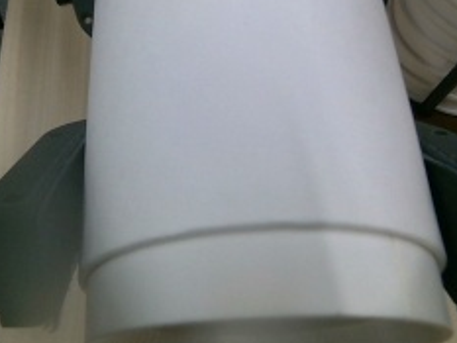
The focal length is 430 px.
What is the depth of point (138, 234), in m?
0.06
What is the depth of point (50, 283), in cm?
7.1
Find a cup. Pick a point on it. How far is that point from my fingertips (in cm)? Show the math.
Where the fingertips would meet: pixel (237, 145), depth ≈ 11.2 cm
Cup: pixel (250, 130), depth ≈ 6.4 cm
Forward = object depth − fingertip depth = 6.4 − 11.2 = -4.8 cm
Right of the fingertips ≈ -0.2 cm
Down from the fingertips ≈ -0.5 cm
Total distance = √(forward² + right² + down²) = √((-4.8)² + (-0.2)² + (-0.5)²) = 4.8 cm
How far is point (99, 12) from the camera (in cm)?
8.7
